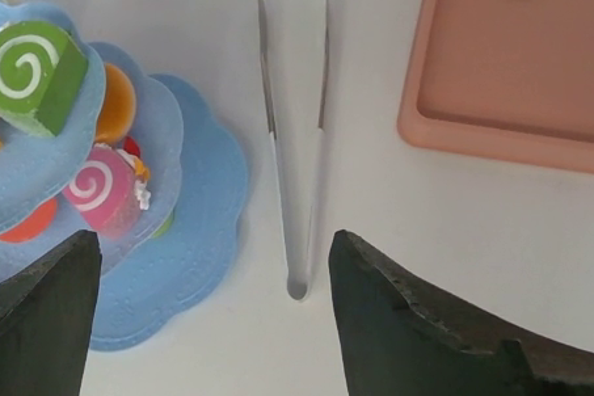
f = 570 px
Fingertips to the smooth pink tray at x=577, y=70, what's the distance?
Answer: ~0.44 m.
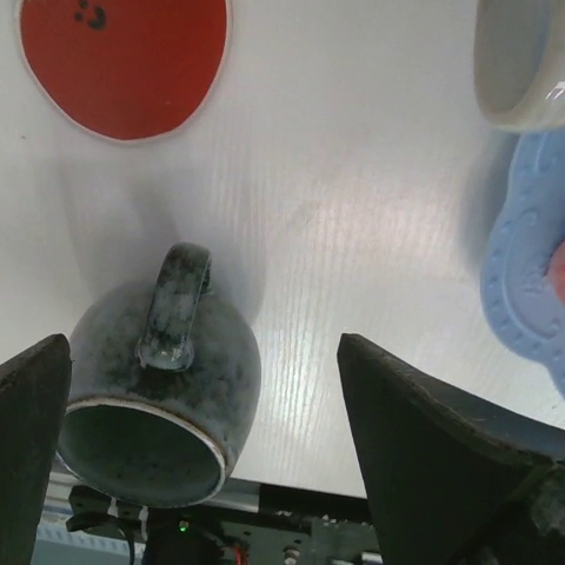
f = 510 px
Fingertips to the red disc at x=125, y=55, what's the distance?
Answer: ~0.12 m.
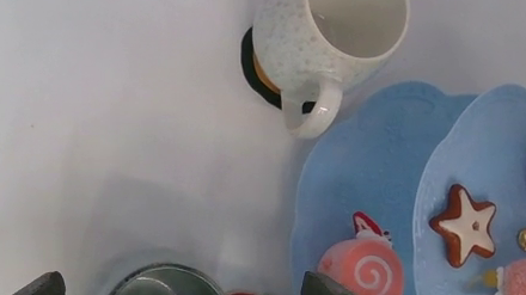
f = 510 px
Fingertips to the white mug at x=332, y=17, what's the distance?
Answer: ~0.31 m.
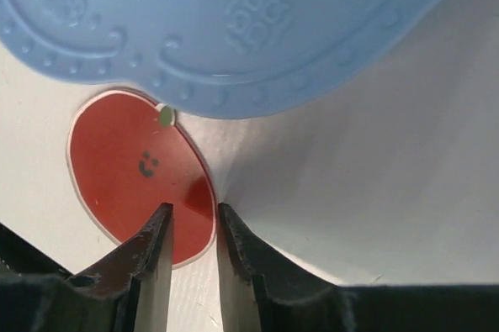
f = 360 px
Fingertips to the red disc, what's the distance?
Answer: ~0.04 m.
